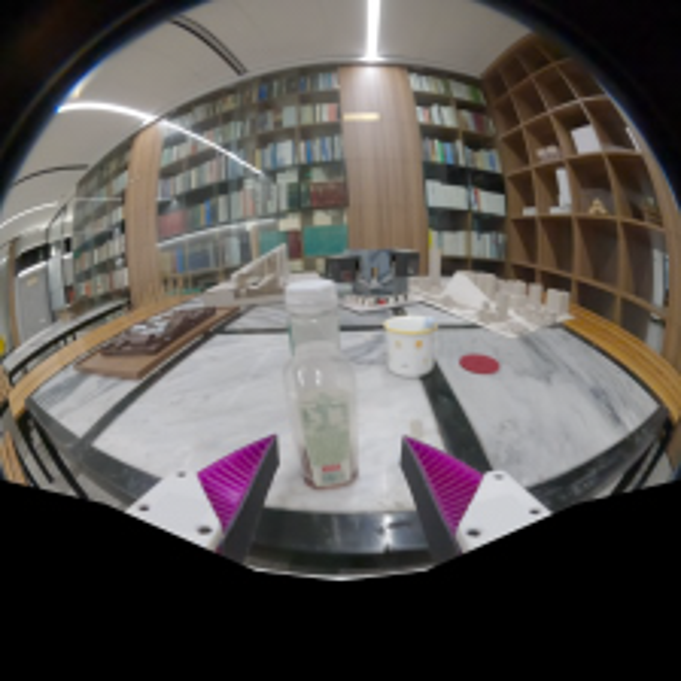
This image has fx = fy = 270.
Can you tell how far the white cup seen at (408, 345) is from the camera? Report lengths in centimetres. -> 43.8 centimetres
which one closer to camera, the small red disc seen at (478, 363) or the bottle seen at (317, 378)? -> the bottle
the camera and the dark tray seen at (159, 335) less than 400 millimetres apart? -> no
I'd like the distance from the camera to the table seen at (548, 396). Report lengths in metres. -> 0.348 metres
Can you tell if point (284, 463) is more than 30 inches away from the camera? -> no
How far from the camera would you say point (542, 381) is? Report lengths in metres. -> 0.397 metres
